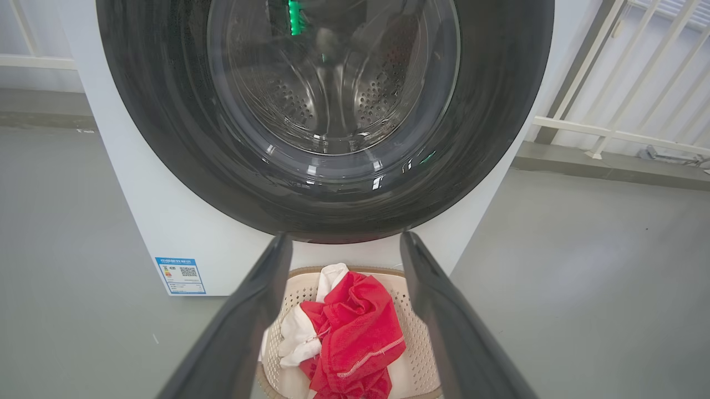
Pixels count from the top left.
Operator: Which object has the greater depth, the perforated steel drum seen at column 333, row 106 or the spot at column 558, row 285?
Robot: the spot at column 558, row 285
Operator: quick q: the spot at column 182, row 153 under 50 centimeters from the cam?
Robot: yes
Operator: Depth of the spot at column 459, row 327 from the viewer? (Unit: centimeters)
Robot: 6.3 centimeters
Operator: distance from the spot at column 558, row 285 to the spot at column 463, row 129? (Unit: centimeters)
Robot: 73.2 centimeters
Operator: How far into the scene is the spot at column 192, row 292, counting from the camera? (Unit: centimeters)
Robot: 57.5 centimeters
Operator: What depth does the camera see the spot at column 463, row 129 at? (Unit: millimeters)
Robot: 369 millimeters
